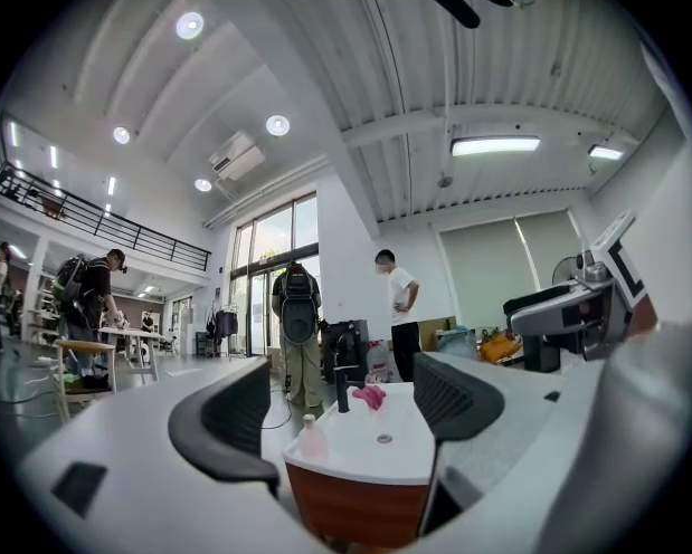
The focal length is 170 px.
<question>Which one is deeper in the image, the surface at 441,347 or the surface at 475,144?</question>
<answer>The surface at 441,347.</answer>
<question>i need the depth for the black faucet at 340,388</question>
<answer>0.58 m.</answer>
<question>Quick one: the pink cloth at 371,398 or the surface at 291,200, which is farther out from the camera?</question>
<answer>The surface at 291,200.</answer>
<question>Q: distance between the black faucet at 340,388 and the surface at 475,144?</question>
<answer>2.29 m.</answer>
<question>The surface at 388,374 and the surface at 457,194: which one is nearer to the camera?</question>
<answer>The surface at 388,374.</answer>
